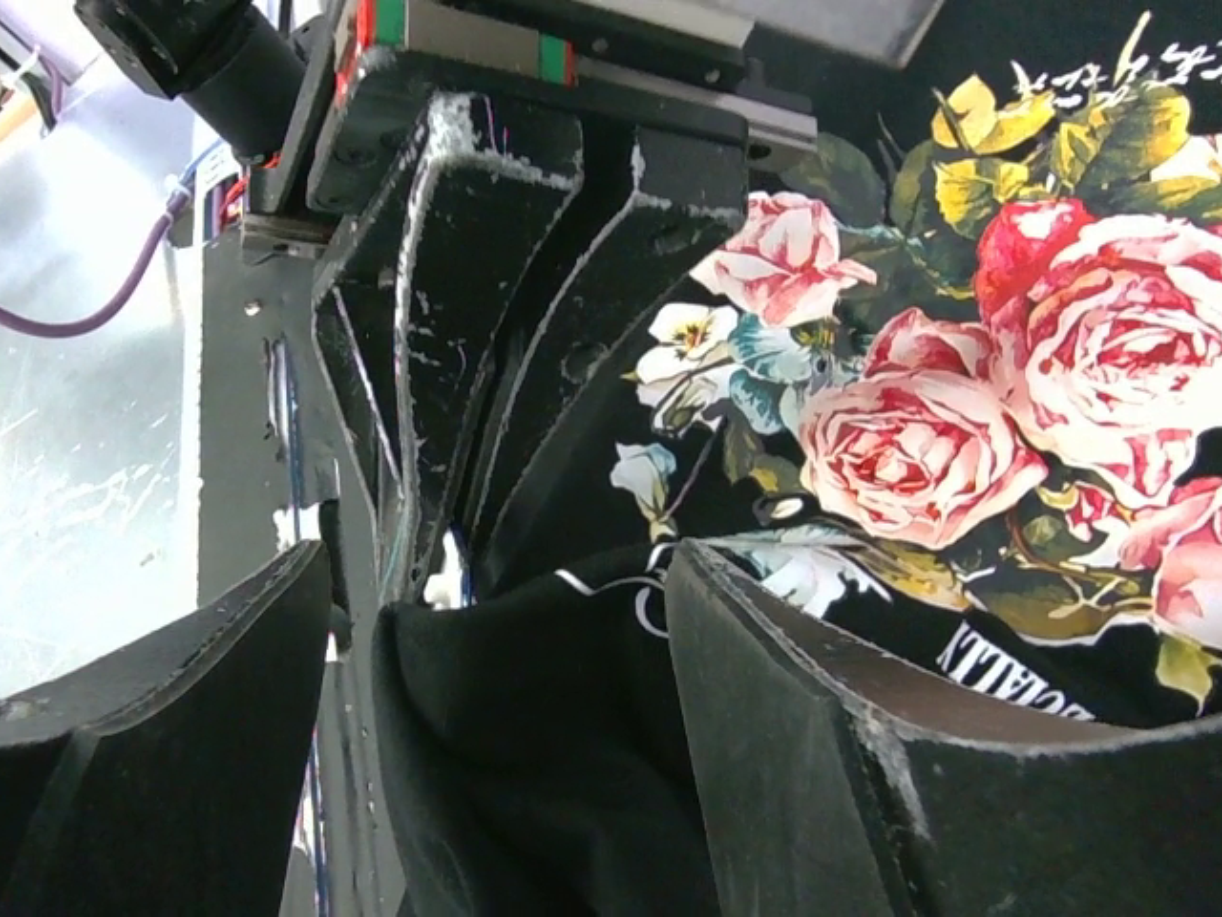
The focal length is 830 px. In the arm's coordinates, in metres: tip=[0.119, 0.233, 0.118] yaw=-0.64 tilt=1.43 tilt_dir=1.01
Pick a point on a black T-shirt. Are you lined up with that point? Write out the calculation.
Black T-shirt: at (963, 396)
Going straight down, the gripper lands at: (536, 583)
Error right in the image ≈ 0.091 m
Error up in the image ≈ 0.072 m
Image right, in the arm's axes = (cos(yaw), sin(yaw)) = (cos(-0.64), sin(-0.64)) = (0.802, -0.597)
Image up, in the arm's axes = (-sin(yaw), cos(yaw)) = (0.597, 0.802)
Move = error right * image right + error up * image up = 0.091 * (0.802, -0.597) + 0.072 * (0.597, 0.802) = (0.116, 0.003) m
Goal = tip + move = (0.119, 0.233) + (0.116, 0.003) = (0.235, 0.236) m
Distance to move = sqrt(0.116^2 + 0.003^2) = 0.116 m
Lined up (within 0.02 m)? 0.116 >= 0.02, so no
